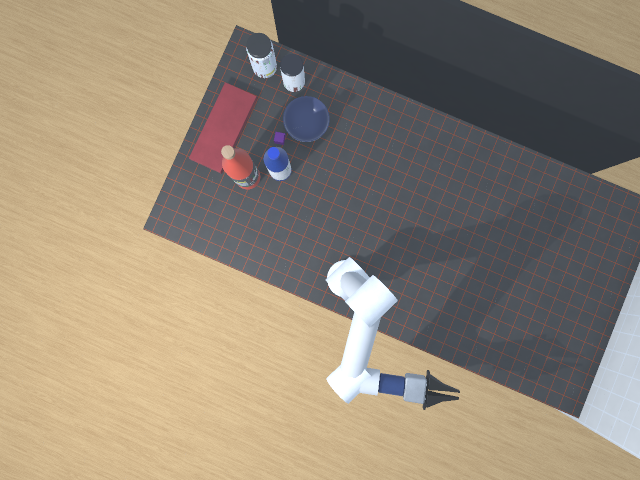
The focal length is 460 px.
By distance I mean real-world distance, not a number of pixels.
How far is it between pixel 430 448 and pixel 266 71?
162.8 centimetres

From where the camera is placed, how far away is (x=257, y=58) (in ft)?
4.19

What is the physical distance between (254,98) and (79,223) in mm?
1126

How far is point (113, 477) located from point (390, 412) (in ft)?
3.94

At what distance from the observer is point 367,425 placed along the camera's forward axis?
1971 mm

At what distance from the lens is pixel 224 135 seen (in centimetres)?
137.4

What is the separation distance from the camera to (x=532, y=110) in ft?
5.38

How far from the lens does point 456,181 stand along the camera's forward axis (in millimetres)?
1389

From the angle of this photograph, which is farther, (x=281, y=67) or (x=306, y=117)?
(x=306, y=117)

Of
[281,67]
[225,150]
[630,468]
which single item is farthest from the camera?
[630,468]

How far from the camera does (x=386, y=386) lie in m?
1.12

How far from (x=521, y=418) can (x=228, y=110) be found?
1712 mm

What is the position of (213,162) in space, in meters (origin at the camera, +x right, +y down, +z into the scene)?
(-0.314, -0.229, 1.369)

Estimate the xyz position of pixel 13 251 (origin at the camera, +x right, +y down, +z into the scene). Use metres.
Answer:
(-1.333, 0.050, 2.018)

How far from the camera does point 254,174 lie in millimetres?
1285

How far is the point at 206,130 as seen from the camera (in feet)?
4.51
